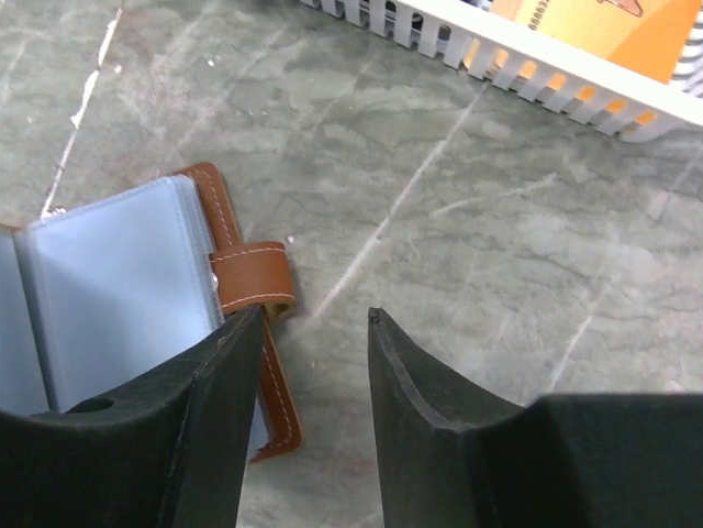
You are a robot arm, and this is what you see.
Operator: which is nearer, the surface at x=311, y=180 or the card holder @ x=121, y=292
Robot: the card holder @ x=121, y=292
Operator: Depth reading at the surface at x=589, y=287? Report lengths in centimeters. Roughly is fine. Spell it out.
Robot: seventeen centimetres
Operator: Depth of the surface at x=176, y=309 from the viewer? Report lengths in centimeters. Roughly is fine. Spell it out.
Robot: fifteen centimetres
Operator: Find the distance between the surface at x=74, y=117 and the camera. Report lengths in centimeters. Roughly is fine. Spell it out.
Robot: eighteen centimetres
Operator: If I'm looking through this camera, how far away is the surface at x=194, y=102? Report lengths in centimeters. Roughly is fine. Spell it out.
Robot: eighteen centimetres
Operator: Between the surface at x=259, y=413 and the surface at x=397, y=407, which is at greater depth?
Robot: the surface at x=259, y=413
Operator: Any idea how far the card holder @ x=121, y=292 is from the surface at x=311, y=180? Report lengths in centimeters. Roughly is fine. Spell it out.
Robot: seven centimetres
